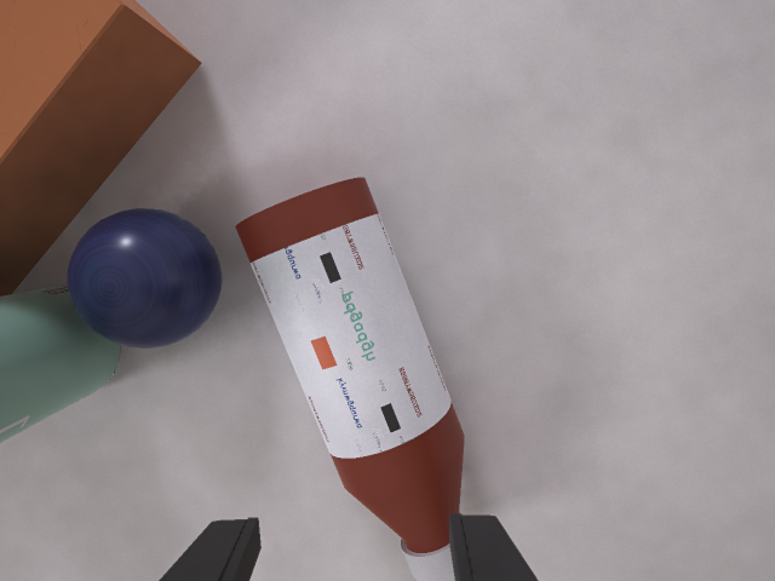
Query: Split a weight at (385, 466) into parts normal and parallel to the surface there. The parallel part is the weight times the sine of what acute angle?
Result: ~5°
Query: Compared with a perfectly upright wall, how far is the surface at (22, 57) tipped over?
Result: ~90°
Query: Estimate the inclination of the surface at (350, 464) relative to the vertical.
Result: ~54°
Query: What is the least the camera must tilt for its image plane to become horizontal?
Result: ~8°
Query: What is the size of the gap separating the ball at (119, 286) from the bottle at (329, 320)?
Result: ~0.014 meters
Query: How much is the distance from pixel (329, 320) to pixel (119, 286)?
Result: ~0.075 meters
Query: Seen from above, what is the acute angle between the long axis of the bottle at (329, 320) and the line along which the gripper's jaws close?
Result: ~70°
